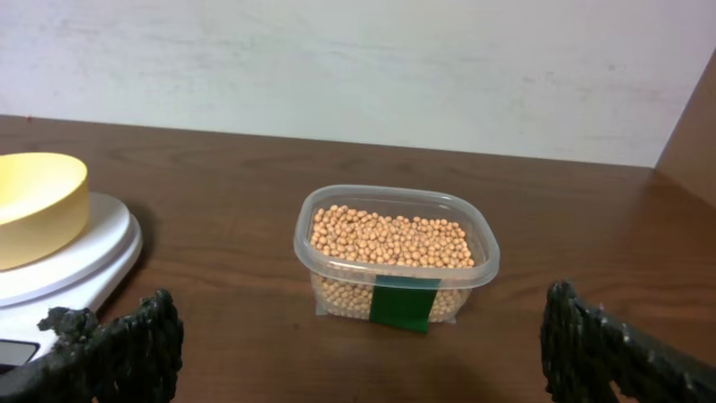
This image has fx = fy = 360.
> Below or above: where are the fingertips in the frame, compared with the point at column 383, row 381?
Above
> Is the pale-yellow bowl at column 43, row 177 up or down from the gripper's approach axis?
Down
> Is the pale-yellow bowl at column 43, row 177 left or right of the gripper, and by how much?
Left 10.9 in
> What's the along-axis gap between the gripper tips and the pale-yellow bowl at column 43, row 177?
8.8 in
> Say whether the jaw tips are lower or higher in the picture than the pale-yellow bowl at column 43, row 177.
Lower
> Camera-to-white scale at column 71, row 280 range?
10.4 in
